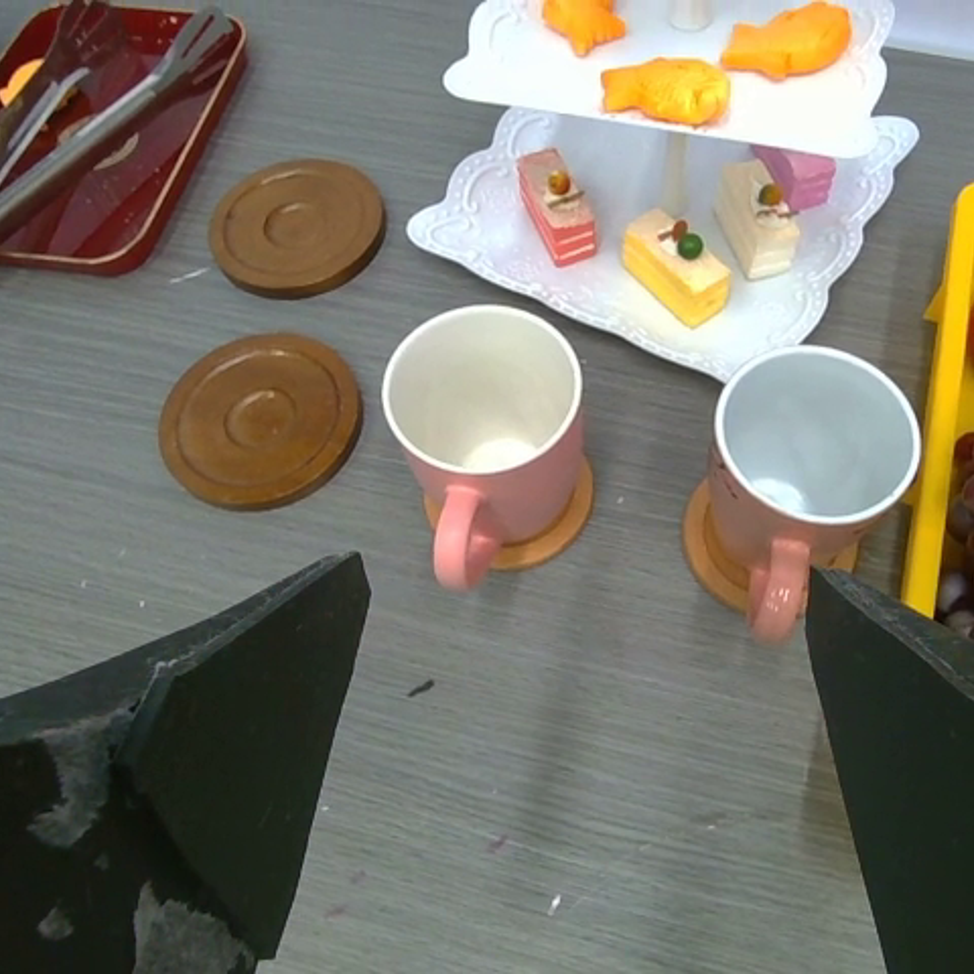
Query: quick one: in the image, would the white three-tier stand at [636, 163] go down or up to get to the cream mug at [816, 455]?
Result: down
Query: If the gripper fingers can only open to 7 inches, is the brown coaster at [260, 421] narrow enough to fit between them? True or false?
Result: true
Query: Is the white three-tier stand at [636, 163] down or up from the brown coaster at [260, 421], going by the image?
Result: up
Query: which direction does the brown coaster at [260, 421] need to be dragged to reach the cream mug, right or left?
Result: right
